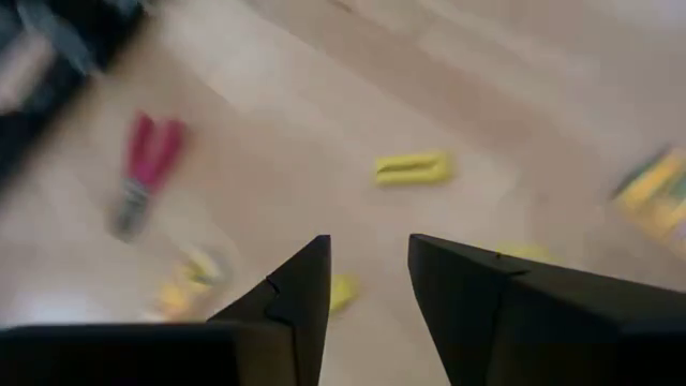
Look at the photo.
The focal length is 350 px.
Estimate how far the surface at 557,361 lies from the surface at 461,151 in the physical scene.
23.0 cm
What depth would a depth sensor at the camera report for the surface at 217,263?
31.2 cm
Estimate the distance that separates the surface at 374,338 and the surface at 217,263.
15.4 cm
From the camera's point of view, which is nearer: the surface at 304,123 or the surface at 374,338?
the surface at 374,338
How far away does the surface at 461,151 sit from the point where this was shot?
26.3 cm
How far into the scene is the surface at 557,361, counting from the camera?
4.7 cm
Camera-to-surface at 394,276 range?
25.7 cm
